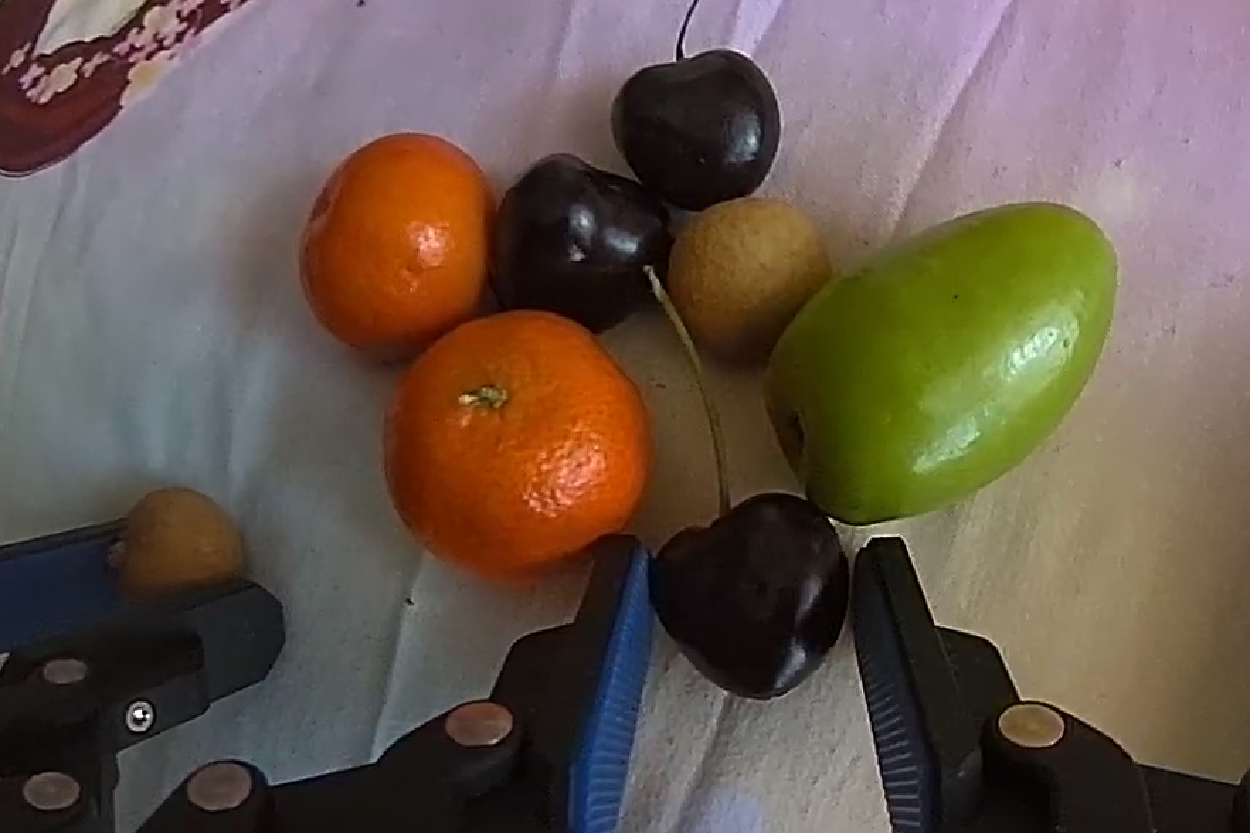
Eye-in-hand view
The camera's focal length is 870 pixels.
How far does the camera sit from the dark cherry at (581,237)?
5.3 inches.
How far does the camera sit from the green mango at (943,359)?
4.4 inches.
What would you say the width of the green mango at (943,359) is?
1.4 inches.
